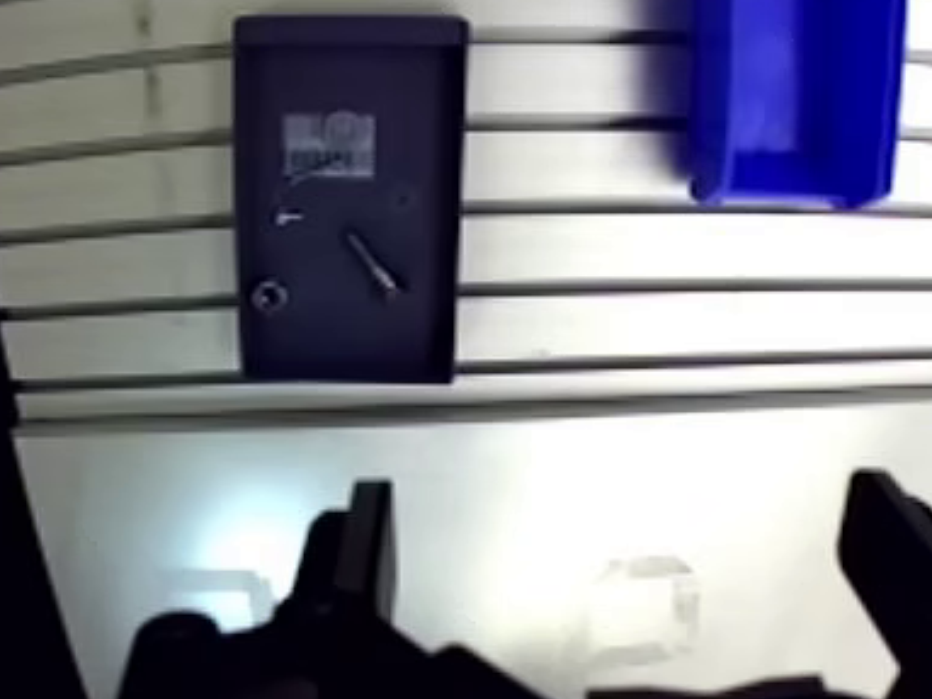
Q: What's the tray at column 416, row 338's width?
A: The tray at column 416, row 338 measures 12.8 centimeters across.
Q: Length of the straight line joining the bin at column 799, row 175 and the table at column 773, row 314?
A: Straight-line distance, the bin at column 799, row 175 to the table at column 773, row 314: 9.6 centimeters.
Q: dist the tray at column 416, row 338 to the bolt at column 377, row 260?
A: The distance separating the tray at column 416, row 338 and the bolt at column 377, row 260 is roughly 5.5 centimeters.
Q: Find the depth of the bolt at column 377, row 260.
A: Relative to the camera, the bolt at column 377, row 260 sits at a depth of 53.1 centimeters.
